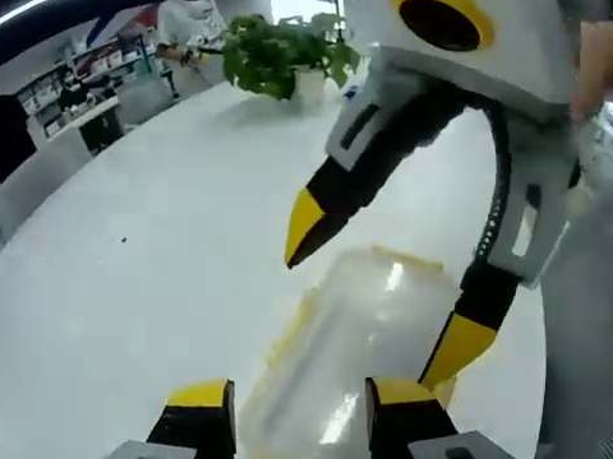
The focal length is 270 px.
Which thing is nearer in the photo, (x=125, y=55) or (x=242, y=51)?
(x=242, y=51)

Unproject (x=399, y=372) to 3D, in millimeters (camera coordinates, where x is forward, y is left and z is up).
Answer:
(204, -83, -124)

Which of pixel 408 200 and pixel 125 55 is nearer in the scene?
pixel 408 200

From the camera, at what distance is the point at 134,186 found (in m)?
0.49

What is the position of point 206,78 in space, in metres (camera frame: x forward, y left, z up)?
(1.153, 0.496, 0.781)

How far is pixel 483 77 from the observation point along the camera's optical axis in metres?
0.07

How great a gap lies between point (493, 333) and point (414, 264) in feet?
0.70

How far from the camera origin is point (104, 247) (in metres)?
0.36

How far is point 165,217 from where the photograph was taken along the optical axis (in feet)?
1.29

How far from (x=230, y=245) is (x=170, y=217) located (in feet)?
0.46

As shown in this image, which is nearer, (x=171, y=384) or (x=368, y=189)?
(x=368, y=189)

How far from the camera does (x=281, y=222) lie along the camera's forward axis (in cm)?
35.7

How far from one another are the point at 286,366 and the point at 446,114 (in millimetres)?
225

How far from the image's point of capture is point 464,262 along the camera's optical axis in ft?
0.94

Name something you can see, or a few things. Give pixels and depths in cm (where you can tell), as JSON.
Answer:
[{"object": "clear plastic container", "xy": [362, 333]}, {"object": "white table", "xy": [125, 293], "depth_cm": 28.7}, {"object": "potted plant", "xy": [286, 52], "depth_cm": 54.6}]

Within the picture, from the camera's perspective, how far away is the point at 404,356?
21.5 centimetres

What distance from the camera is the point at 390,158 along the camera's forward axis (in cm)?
12.7

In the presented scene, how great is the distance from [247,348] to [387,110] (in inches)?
8.88
